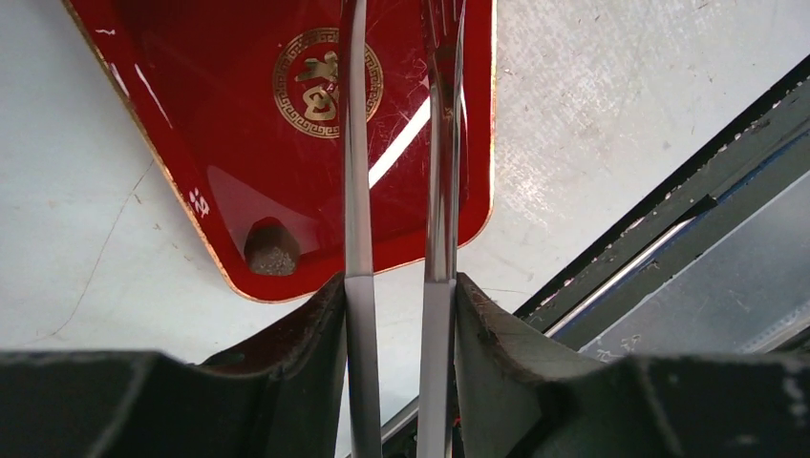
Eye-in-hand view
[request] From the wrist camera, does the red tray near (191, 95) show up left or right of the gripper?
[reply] left
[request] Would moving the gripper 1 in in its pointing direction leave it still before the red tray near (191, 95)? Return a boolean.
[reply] True
